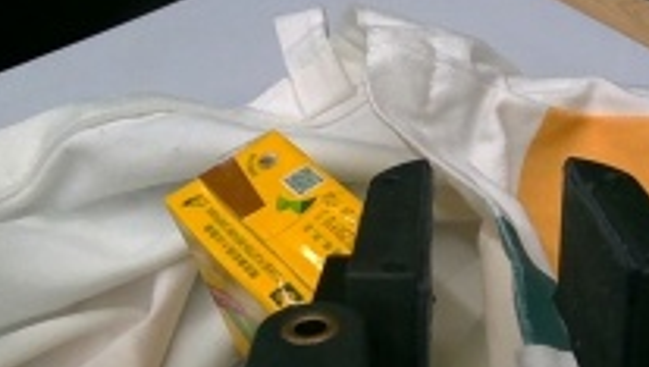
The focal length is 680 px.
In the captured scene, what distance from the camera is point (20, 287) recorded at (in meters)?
0.247

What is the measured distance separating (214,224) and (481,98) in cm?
9.3

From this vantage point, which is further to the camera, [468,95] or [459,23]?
[459,23]

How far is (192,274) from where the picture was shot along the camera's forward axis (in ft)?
0.849

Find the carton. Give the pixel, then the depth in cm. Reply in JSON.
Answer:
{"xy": [264, 224], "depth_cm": 18.8}

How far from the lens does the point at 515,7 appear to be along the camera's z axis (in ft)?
1.416

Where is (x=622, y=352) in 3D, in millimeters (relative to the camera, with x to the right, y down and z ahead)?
(33, 19, 71)

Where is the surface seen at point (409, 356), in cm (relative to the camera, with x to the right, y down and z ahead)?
(0.9, 1.9, 7.4)

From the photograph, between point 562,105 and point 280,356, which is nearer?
point 280,356

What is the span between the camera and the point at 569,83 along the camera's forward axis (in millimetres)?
230

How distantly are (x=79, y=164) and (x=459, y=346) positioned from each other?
14.7 cm

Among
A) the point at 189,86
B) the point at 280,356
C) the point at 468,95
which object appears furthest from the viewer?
the point at 189,86

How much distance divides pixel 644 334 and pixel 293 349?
0.037m

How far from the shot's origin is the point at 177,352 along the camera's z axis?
0.253 meters

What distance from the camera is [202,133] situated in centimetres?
24.7

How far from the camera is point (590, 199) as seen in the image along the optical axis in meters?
0.086

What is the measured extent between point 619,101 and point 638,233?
0.167 m

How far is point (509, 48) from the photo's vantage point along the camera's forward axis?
40.2 centimetres
